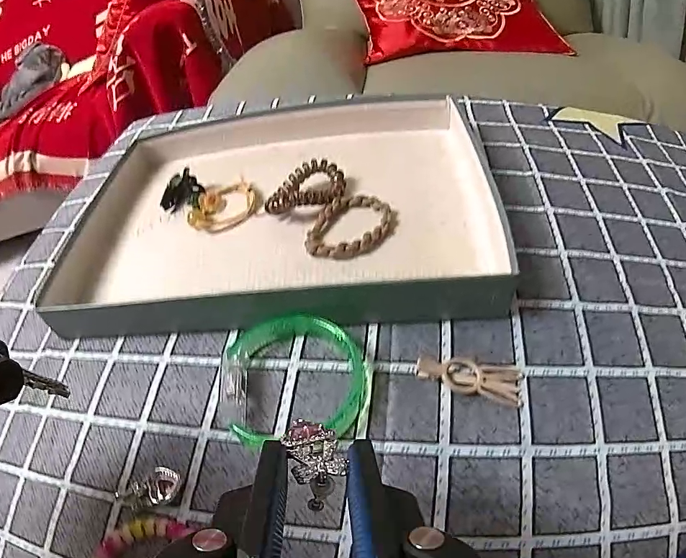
Prompt: What's the depth of point [70, 374] in this frame in centimeters? Round it.
Response: 24 centimeters or so.

Prompt: Measure how much further back point [589, 495] is relative to point [11, 388]. I need it in centimeters. Round it.
Response: 2 centimeters more distance.

Prompt: Find which of point [438, 250] and point [442, 547] lies farther from the camera.
Response: That's point [438, 250].

Prompt: How far does point [442, 547] sit from point [438, 250] in centimeters? Round it.
Response: Looks like 21 centimeters.

Prompt: I'm checking: point [381, 238] further than 20 centimeters from the camera?
Response: Yes.

